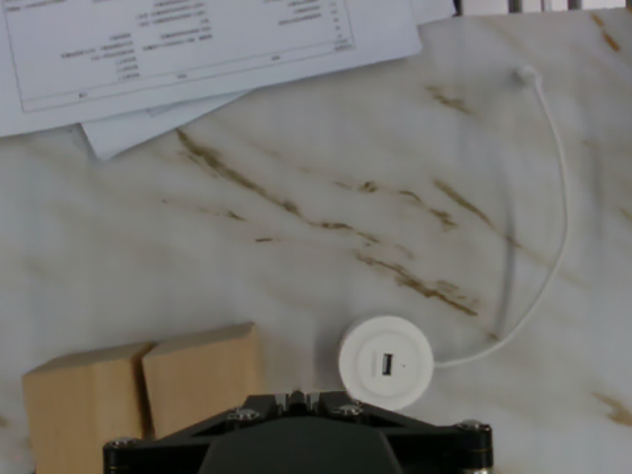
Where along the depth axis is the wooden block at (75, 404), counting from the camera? It's roughly 32.4 cm from the lens.
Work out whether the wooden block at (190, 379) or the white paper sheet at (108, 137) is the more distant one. The white paper sheet is more distant.
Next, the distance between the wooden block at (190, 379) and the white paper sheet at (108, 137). I'd say 16.5 cm.
